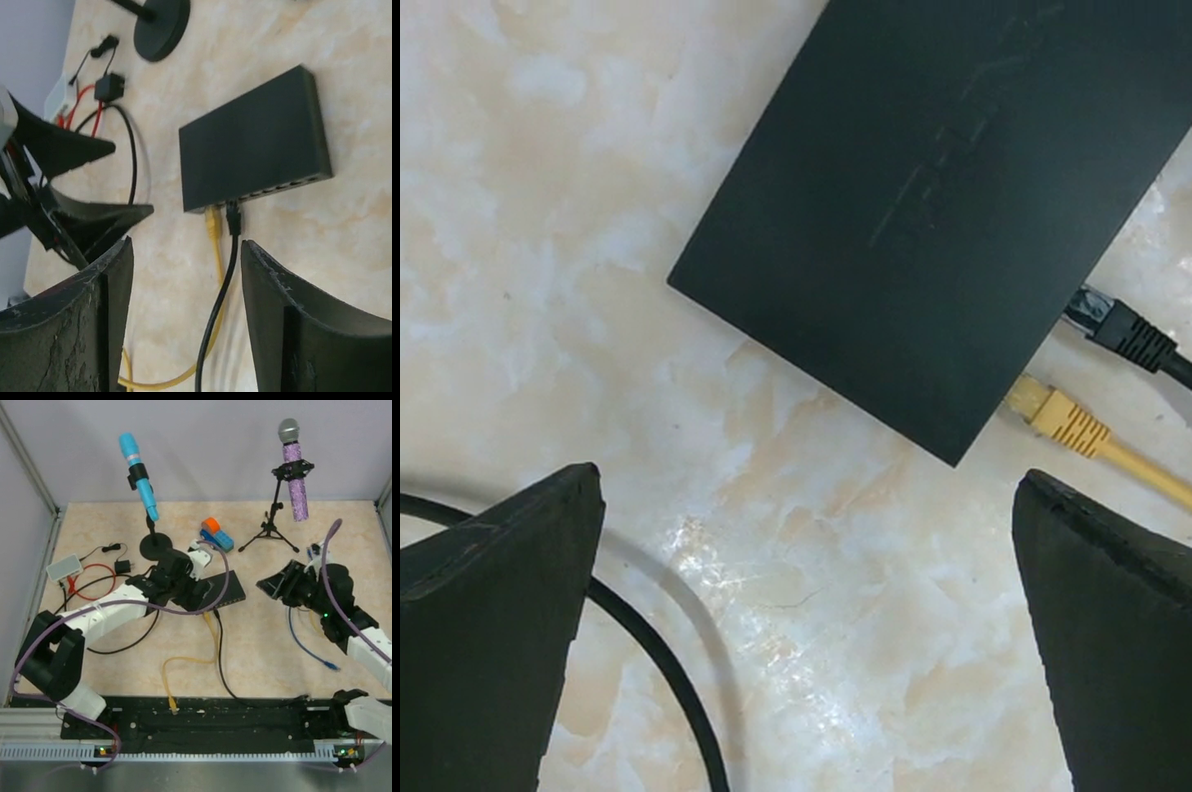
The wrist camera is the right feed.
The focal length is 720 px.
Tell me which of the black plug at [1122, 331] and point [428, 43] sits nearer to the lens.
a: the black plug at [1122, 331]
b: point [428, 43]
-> a
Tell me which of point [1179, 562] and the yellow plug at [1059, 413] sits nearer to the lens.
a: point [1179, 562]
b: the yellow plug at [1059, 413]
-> a
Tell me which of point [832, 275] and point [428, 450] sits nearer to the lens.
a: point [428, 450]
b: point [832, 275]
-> b
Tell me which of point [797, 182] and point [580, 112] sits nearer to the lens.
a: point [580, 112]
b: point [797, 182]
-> b
